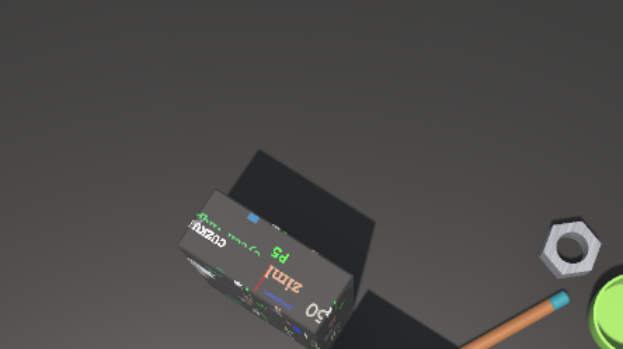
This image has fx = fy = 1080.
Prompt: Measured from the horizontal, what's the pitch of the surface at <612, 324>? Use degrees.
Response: 0

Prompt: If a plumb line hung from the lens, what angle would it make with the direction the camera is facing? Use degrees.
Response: 15

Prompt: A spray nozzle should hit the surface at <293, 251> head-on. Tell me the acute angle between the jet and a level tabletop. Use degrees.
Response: 90

